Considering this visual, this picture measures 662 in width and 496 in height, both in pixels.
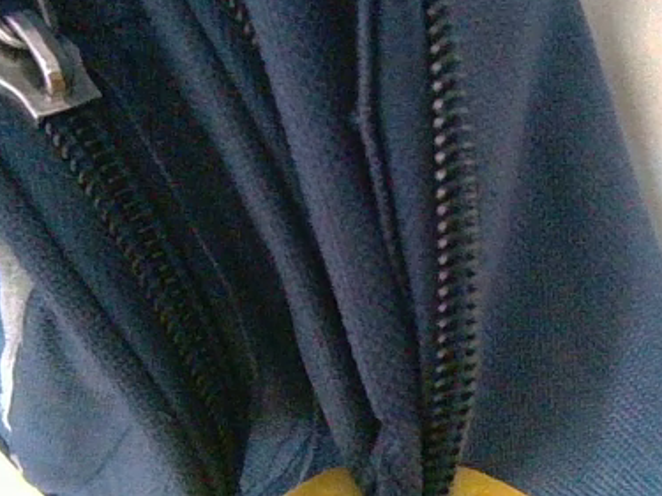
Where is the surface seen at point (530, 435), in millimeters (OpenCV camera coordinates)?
(37, 35, 128)

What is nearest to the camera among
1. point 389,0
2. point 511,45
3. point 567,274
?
point 389,0

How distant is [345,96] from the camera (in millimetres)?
83

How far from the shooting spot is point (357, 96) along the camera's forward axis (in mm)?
83

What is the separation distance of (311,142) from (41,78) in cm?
4.9

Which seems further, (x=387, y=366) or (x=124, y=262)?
(x=124, y=262)

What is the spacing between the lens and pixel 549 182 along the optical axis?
0.118m

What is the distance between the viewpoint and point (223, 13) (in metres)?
0.095

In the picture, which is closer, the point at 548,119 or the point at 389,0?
the point at 389,0

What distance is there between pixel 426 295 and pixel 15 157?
0.068 meters

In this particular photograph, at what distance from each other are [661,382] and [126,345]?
98mm

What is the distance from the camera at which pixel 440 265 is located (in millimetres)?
84

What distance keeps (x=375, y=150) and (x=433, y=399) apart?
0.031 metres

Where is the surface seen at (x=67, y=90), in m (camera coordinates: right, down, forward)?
(-0.040, -0.024, 0.109)

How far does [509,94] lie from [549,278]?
3.6cm

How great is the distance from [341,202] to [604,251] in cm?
6.1

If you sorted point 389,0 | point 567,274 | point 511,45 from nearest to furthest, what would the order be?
point 389,0 → point 511,45 → point 567,274

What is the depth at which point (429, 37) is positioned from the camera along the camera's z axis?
0.083 m

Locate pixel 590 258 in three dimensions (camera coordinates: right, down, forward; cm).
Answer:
(4.7, 0.2, 12.2)

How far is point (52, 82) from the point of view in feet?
0.347

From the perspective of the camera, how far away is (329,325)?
3.77 inches

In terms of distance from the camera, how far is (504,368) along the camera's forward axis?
12.6 centimetres

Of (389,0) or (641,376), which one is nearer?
(389,0)
